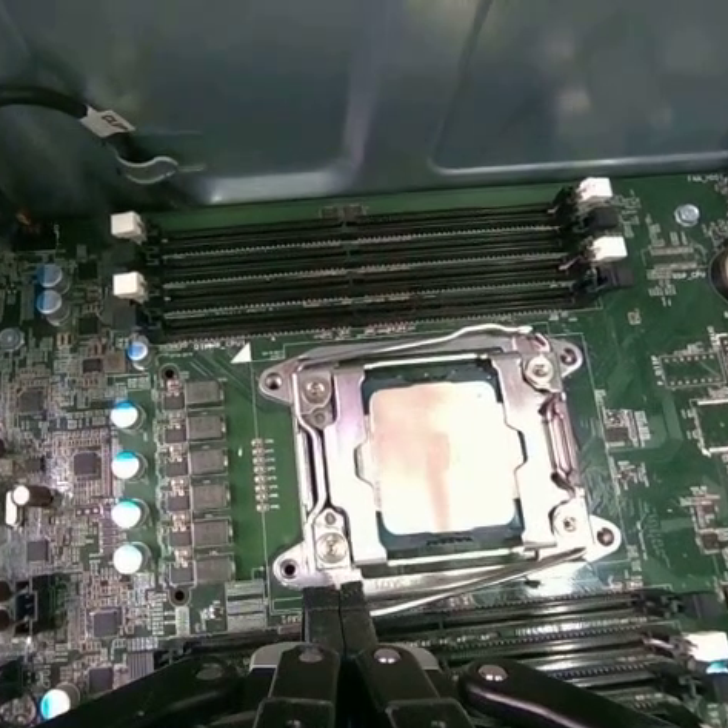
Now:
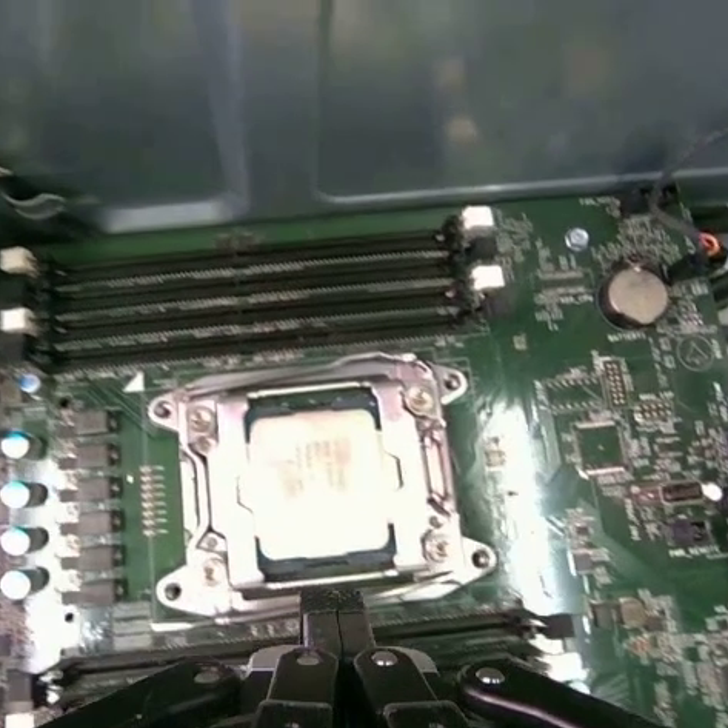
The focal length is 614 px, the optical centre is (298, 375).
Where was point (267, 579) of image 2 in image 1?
[389, 556]
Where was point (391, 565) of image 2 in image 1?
[518, 542]
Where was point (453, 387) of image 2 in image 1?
[568, 361]
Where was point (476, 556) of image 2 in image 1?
[600, 534]
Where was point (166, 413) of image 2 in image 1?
[275, 385]
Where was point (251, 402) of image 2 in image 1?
[367, 373]
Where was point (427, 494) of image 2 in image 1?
[551, 469]
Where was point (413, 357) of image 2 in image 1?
[530, 330]
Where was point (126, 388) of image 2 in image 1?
[234, 359]
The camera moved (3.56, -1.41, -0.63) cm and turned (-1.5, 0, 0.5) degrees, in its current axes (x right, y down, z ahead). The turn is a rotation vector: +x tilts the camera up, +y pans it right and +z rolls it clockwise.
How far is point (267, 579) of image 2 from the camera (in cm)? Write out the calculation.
Match in image 1: (389, 556)
Lens distortion: small
With the camera's turn undone = (389, 556) rotated by (1.5, 0, -0.5) degrees = (390, 538)
Disparity in x = 390 - 267 = 123 px
Pixels from centre = 390 - 298 = 92 px
Depth = (focal length * move right - pixels from centre * move ahead) / disparity = (614 * 3.56 - 92 * (-0.63)) / 123 = (2185.84 - (-57.96)) / 123 = 2243.8 / 123 = 18.2 cm
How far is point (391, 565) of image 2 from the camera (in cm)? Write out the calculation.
Match in image 1: (518, 542)
Lens distortion: small
With the camera's turn undone = (518, 542) rotated by (1.5, 0, -0.5) degrees = (518, 523)
Disparity in x = 518 - 391 = 127 px
Pixels from centre = 518 - 298 = 220 px
Depth = (focal length * move right - pixels from centre * move ahead) / disparity = (614 * 3.56 - 220 * (-0.63)) / 127 = (2185.84 - (-138.6)) / 127 = 2324.44 / 127 = 18.3 cm
